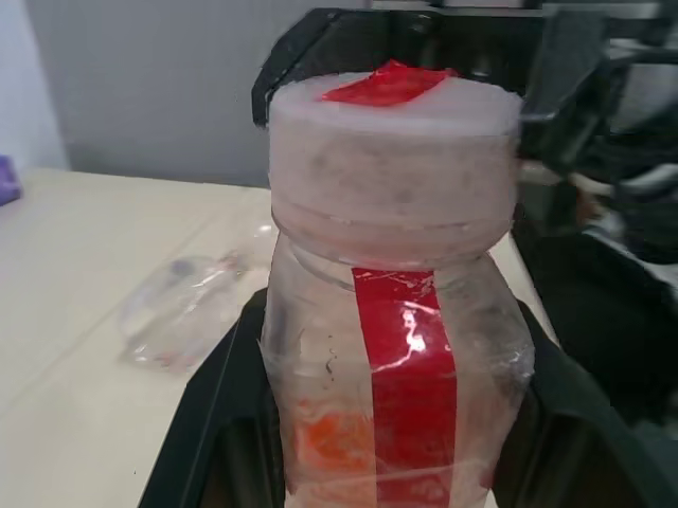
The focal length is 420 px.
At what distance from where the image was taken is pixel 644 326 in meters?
0.786

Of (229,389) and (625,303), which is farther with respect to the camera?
(625,303)

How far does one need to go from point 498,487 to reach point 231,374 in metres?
0.047

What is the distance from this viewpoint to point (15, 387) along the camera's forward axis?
287 millimetres

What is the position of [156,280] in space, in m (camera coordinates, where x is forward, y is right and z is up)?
(0.379, -0.167, -0.023)

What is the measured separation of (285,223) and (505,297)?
37 mm

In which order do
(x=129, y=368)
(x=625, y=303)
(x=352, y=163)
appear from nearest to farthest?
(x=352, y=163)
(x=129, y=368)
(x=625, y=303)

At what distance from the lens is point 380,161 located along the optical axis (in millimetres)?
54

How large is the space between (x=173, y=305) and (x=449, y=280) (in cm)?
32.7

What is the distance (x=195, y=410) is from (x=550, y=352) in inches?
2.14

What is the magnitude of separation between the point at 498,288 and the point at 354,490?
0.039m

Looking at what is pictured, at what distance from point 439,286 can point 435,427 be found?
0.79 inches

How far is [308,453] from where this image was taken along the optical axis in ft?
0.213

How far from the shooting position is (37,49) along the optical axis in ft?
2.210

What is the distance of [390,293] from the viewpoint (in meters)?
0.060

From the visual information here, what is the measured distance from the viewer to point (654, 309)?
79.7cm

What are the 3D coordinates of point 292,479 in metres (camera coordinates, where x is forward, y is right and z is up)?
(0.068, -0.008, -0.037)

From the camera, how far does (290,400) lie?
6.2 cm

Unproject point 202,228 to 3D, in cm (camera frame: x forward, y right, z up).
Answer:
(51.0, -16.7, 3.4)

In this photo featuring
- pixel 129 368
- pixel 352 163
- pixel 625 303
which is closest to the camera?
pixel 352 163

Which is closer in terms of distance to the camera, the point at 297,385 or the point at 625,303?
the point at 297,385

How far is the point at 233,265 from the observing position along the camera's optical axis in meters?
0.414

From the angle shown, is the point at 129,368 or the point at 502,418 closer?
the point at 502,418
